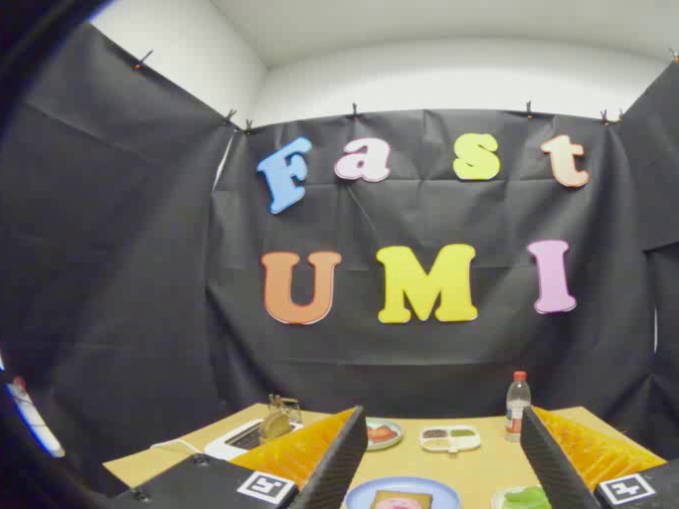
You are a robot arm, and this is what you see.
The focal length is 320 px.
the depth at the surface at (x=574, y=164)? (in centimeters) -> 100.0 cm.
What's the range from the camera to the surface at (x=335, y=112)? (in centimeters) -> 140.7 cm.
Depth of the surface at (x=535, y=228) from the viewer? (in centimeters) -> 101.6 cm.
How far away from the viewer does the surface at (x=509, y=313) sit? (in centimeters) -> 97.9 cm.
